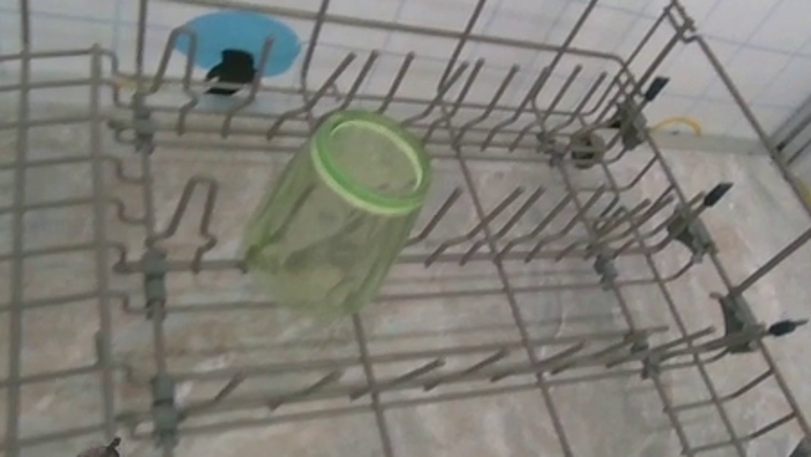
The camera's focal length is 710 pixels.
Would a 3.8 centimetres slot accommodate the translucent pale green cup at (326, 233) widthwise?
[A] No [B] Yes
[A]
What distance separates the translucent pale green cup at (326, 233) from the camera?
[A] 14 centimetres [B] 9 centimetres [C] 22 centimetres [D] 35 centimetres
[D]
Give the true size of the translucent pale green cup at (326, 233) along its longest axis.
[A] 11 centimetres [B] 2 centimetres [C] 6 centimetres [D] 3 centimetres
[A]
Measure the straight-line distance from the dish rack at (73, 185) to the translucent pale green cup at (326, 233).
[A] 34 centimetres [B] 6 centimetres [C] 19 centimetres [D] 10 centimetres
[C]
